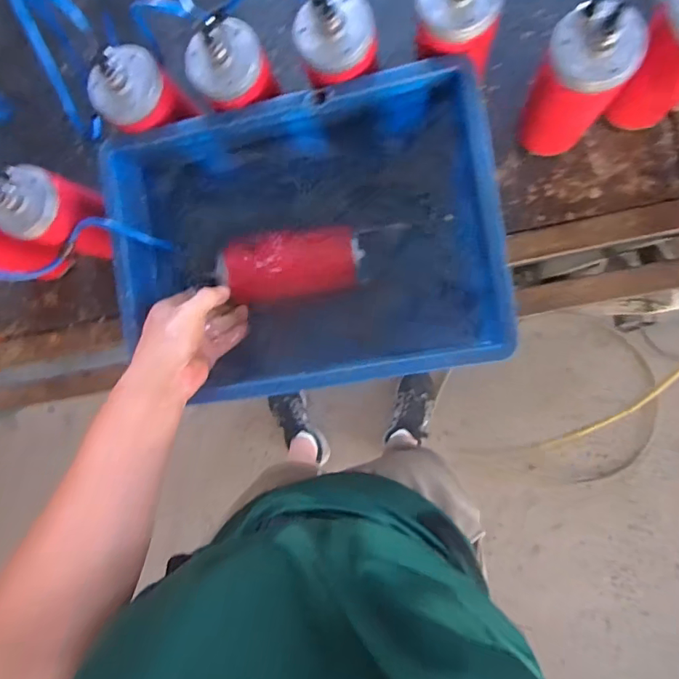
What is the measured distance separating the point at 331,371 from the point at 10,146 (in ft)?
1.923

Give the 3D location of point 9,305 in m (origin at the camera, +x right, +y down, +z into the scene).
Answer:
(-0.487, -0.050, 0.699)

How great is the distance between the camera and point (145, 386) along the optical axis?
438mm

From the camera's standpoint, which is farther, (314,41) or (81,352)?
(81,352)

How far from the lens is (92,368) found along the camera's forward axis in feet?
2.213

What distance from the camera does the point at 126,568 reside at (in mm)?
395

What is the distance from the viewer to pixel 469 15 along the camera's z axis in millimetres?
428

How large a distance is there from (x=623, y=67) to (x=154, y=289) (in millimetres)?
516

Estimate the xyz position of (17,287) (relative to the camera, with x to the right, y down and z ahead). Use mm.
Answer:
(-474, -77, 697)

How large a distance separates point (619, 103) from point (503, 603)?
1178 mm

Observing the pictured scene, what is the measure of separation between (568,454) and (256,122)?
123.3cm

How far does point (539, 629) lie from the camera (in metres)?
1.331

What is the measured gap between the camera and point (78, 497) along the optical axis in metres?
0.386

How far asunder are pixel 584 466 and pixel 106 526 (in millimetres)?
1285

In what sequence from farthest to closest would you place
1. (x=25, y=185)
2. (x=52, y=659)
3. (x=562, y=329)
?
(x=562, y=329) → (x=25, y=185) → (x=52, y=659)

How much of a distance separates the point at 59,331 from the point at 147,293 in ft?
0.796

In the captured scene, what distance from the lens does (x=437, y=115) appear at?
51.1 cm

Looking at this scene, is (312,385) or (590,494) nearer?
(312,385)

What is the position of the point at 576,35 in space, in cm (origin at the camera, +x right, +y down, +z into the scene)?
(20.4, -26.2, 41.2)

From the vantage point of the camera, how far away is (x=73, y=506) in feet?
1.250

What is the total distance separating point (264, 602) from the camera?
11.73 inches

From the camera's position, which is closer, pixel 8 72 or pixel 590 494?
pixel 8 72

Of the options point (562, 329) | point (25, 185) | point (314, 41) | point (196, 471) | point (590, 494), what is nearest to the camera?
point (314, 41)
